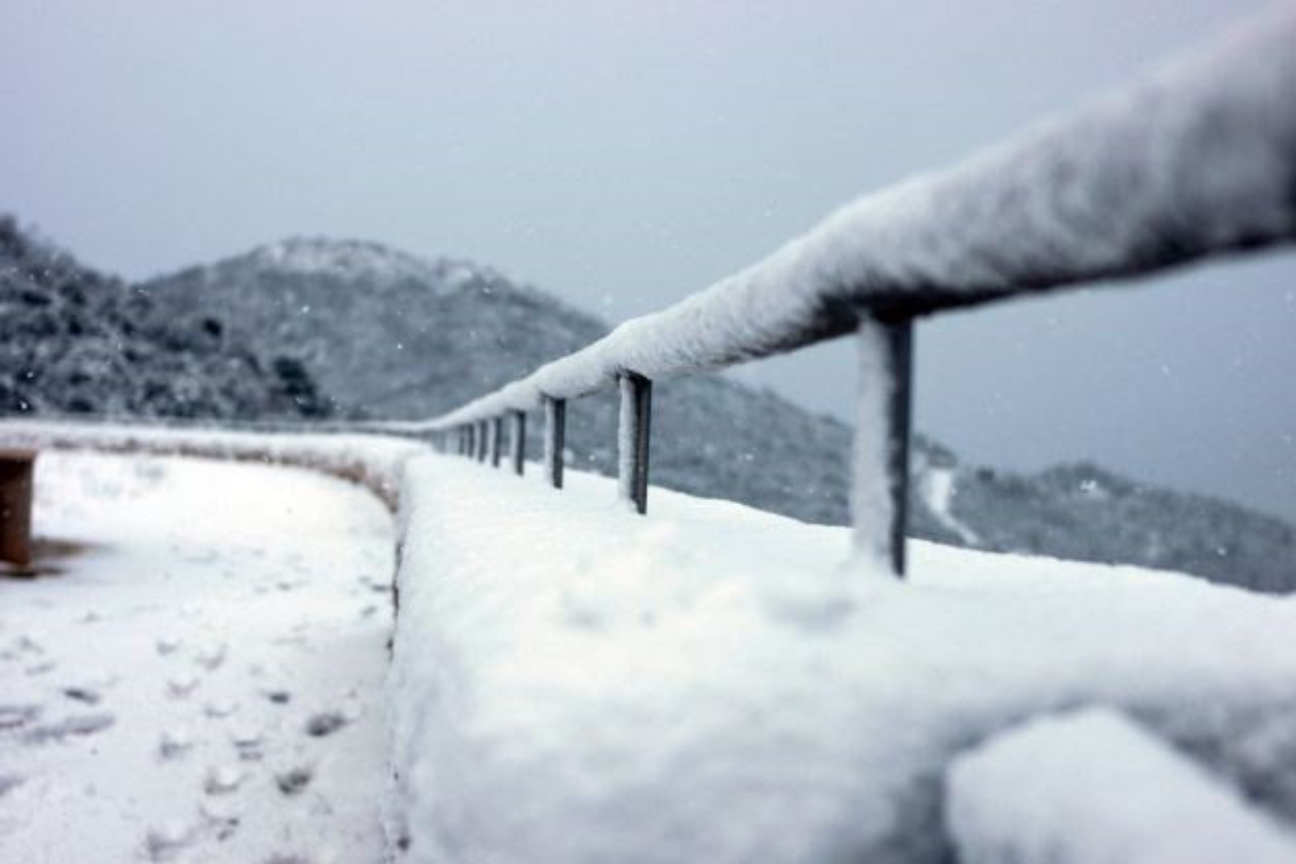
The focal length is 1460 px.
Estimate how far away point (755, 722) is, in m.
1.78
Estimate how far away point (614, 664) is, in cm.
183.4
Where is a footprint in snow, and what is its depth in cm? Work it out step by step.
Pixel: (67, 728)
Opposite edges: (23, 738), (115, 720)
Size in the image = √((115 − 23)² + (738 − 720)²) = 94 px
True size ≈ 27.0 cm
Distance = focal length × true size / size in the image = 1460 × 27.0 / 94 = 419.4 cm
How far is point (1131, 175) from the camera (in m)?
1.64
